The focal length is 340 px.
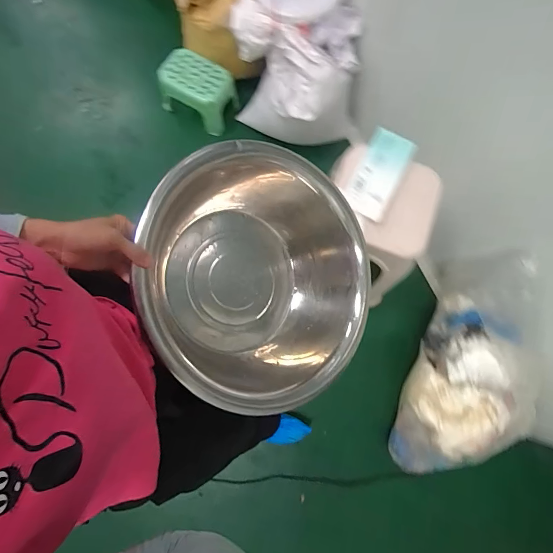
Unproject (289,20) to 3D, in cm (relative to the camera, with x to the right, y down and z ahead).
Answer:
(4.3, -82.2, 109.6)

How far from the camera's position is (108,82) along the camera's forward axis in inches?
57.28

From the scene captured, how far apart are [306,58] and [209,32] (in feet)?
1.186

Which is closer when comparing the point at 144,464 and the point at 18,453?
the point at 18,453

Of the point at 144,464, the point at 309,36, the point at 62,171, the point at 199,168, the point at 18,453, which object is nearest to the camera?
the point at 18,453

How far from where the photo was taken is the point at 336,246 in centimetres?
63.4

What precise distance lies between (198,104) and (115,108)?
1.315 ft

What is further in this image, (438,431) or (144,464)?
(438,431)

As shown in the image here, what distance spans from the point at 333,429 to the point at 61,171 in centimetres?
146.5

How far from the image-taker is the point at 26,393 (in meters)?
0.203

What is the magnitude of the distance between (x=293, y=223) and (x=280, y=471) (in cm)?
94.7

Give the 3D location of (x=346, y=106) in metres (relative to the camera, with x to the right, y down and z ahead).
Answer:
(0.273, -0.669, 1.340)

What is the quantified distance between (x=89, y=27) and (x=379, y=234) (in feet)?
5.230

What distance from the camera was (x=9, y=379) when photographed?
198 millimetres

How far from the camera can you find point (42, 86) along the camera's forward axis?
4.696 ft

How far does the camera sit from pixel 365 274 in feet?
2.101

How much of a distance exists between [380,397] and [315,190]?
38.78 inches

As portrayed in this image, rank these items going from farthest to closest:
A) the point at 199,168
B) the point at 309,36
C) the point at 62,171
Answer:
the point at 62,171, the point at 309,36, the point at 199,168

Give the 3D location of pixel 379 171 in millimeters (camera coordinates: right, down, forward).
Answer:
(283, -288, 935)

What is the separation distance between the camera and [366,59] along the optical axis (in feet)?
3.966

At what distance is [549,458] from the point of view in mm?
1094

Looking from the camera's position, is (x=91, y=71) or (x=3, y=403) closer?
(x=3, y=403)

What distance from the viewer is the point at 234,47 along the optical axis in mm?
1200
